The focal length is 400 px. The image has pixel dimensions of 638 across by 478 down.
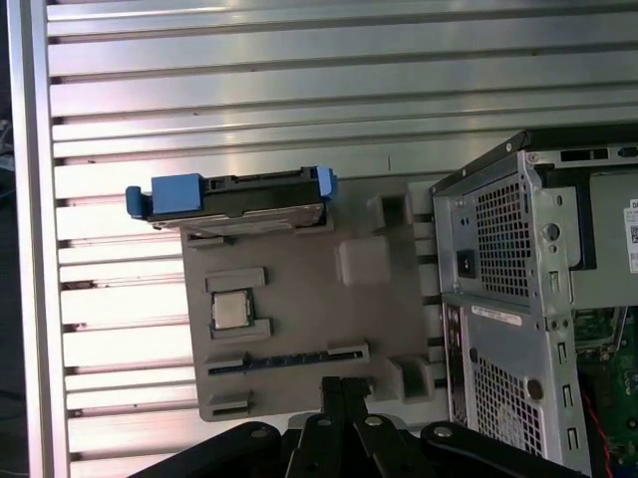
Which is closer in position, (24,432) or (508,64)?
(508,64)

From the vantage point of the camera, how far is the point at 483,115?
0.39 m

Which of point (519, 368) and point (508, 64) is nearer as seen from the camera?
point (519, 368)

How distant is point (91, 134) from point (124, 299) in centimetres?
16.2

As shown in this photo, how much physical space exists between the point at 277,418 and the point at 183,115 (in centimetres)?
30.3

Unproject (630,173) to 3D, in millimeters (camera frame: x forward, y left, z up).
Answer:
(225, -180, 41)

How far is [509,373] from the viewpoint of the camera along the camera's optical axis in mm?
249

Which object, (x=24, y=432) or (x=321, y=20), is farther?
(x=24, y=432)

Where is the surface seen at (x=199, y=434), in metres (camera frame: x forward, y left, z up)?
(0.369, 0.111, -0.179)

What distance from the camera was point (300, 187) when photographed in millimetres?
224

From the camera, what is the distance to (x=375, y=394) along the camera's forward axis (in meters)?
0.37

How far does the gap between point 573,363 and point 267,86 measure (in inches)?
13.19

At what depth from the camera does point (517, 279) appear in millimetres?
257

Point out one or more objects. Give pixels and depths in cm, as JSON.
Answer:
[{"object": "disk", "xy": [234, 198], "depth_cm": 22.3}, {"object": "holder", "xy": [299, 289], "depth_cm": 36.8}, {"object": "small square chip", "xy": [232, 310], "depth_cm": 35.7}]

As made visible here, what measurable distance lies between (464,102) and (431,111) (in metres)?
0.03

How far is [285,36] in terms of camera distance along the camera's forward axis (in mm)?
385

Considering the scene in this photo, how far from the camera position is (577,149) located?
0.708 feet

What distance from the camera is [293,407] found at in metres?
0.36
